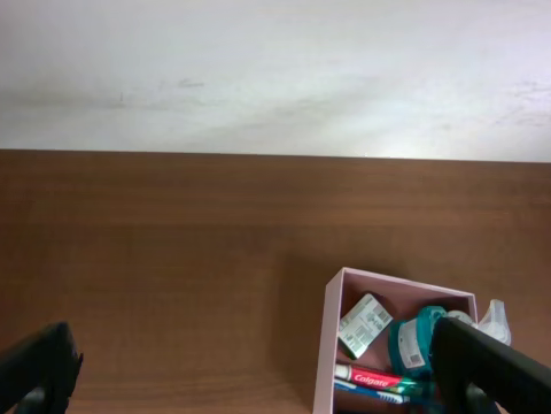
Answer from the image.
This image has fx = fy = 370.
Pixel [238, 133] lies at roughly 66.8 cm from the camera.
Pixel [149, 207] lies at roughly 64.1 cm from the camera.
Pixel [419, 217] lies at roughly 70.1 cm from the camera.
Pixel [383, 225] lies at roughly 68.3 cm from the camera.
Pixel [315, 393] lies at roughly 53.0 cm from the camera.
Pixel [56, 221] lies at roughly 60.6 cm from the camera.
